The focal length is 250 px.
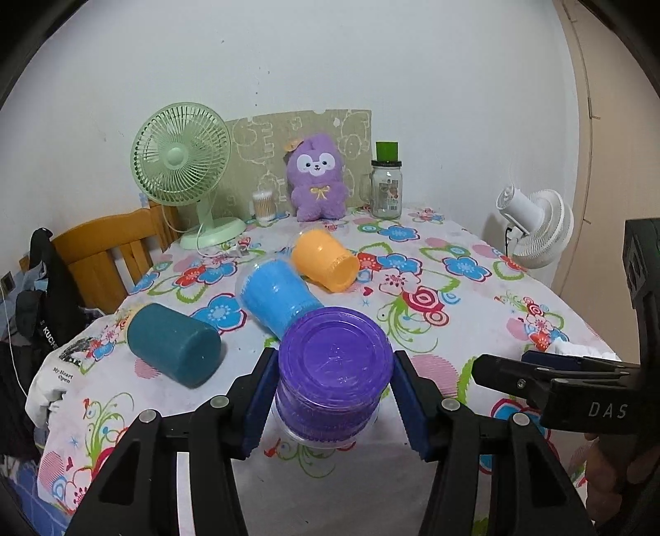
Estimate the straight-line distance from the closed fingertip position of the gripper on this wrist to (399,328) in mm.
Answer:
150

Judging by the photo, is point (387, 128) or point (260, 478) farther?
point (387, 128)

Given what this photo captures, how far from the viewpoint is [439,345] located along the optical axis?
23.6 centimetres

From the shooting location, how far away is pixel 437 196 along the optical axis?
72.0cm

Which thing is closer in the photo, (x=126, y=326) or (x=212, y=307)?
(x=126, y=326)

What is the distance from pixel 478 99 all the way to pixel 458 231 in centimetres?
53.1

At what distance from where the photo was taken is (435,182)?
69.6 cm

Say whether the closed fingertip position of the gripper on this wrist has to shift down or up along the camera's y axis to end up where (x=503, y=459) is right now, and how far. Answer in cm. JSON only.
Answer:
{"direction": "down", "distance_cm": 2.0}

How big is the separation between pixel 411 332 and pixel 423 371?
0.053m

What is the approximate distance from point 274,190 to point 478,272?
0.541m

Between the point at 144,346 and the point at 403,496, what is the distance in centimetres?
25.2

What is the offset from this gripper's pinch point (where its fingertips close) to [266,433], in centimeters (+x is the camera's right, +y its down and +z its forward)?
(-5.1, 7.8, 3.8)

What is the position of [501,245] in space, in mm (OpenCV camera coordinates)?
(693, -170, 860)

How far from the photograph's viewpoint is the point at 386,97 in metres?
0.546

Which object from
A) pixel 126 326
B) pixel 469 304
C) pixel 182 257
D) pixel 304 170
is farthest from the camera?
pixel 304 170

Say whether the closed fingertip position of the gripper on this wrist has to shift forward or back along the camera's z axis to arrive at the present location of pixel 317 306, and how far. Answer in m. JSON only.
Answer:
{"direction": "forward", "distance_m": 0.101}

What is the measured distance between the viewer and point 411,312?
284mm

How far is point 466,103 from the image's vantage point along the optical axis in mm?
564

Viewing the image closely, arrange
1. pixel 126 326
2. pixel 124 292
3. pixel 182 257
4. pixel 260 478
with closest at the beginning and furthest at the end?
pixel 260 478
pixel 126 326
pixel 182 257
pixel 124 292

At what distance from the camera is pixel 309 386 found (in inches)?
3.92

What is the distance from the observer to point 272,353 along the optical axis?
11.2cm

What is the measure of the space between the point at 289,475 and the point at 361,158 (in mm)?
702

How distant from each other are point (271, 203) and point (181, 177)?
26.5 centimetres

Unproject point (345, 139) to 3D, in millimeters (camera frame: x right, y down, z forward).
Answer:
(36, -398, 600)

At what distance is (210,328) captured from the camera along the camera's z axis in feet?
0.701

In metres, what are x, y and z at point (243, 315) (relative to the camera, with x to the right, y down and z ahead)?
(-0.109, 0.034, 0.297)

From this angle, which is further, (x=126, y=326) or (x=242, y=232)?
(x=242, y=232)
